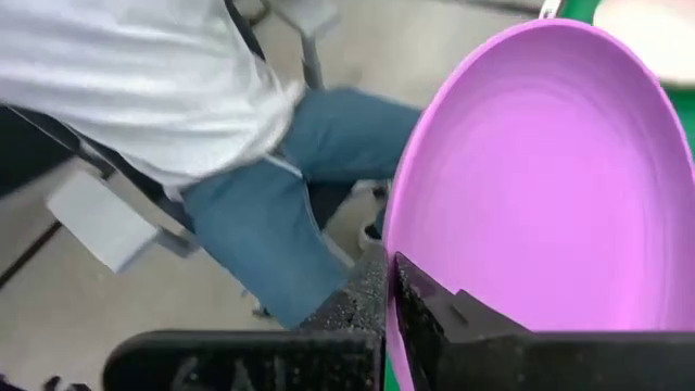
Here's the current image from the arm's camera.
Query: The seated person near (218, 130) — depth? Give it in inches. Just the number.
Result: 25
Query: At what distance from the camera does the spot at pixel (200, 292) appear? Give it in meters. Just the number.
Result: 1.25
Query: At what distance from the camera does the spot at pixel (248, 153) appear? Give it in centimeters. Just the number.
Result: 67
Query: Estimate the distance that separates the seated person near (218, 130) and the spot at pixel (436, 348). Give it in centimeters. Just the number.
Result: 64
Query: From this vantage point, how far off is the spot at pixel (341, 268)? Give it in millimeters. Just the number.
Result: 651
